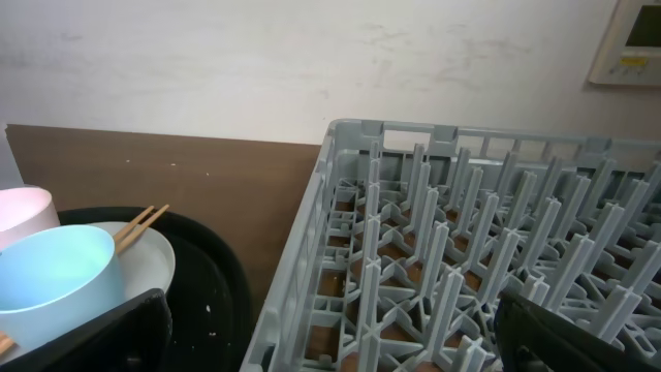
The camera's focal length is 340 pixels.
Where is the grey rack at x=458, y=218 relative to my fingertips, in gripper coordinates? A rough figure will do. 15 cm to the right, 12 cm down and 26 cm forward
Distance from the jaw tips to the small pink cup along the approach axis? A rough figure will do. 15 cm
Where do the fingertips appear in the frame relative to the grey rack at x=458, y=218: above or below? below
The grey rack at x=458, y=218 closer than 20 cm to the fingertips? no
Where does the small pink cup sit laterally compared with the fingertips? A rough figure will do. 23 cm to the left
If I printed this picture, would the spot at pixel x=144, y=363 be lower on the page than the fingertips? yes
